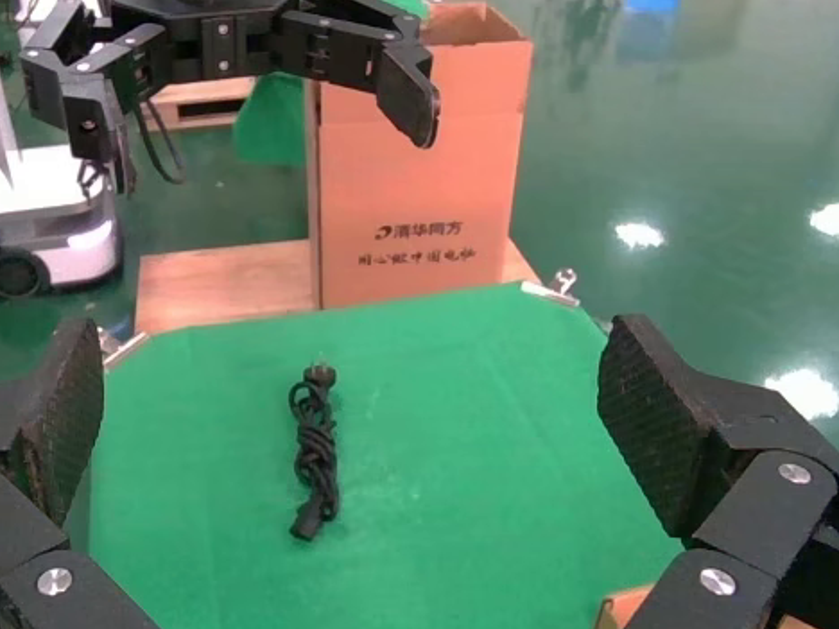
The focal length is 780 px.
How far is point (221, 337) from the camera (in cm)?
94.8
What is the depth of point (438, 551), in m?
0.68
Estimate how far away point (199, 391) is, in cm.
86.6
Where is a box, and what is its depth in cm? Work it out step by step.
Location: (415, 205)
Edges: (316, 152), (517, 157)
Apparent size = √((517 − 316)² + (157 − 152)²) = 201 px
Actual size ≈ 39.3 cm
Depth = focal length × actual size / apparent size = 780 × 39.3 / 201 = 152.5 cm
